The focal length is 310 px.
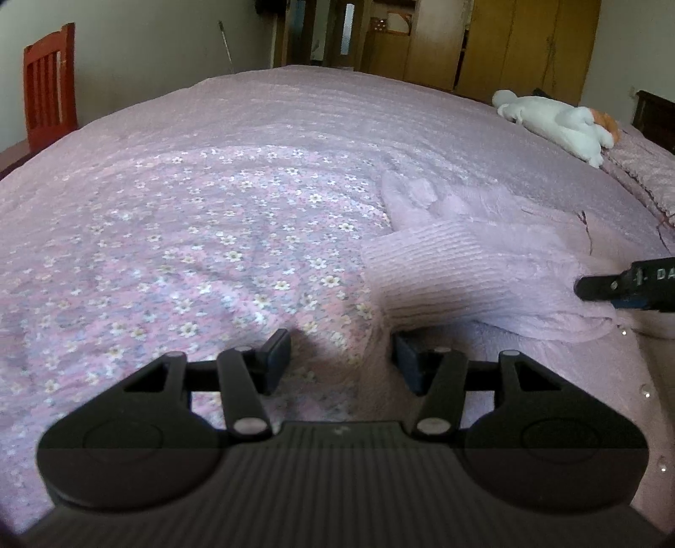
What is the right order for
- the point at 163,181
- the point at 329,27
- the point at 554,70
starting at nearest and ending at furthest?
the point at 163,181 < the point at 554,70 < the point at 329,27

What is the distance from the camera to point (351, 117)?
52.7cm

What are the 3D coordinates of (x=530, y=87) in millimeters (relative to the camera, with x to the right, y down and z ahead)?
(1671, -1542, 2097)

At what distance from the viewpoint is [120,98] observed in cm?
124.9

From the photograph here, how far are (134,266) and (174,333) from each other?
0.07 meters

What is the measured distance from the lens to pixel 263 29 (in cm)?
234.3

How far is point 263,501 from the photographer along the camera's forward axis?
38mm

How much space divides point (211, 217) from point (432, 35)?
8.973 feet

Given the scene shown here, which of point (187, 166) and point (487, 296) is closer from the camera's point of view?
point (487, 296)

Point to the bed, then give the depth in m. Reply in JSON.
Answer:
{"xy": [295, 110], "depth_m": 0.523}

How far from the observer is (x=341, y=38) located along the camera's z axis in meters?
2.68

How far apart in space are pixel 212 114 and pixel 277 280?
0.43 meters

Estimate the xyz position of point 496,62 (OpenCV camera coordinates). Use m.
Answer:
(1.313, -1.692, 2.040)

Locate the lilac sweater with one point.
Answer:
[485,270]

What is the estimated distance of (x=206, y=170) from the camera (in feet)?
1.01

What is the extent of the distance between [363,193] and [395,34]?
9.120ft

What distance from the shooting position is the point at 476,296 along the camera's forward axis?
0.543 feet

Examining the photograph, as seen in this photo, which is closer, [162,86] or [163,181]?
[163,181]

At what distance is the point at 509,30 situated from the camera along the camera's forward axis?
1826 millimetres
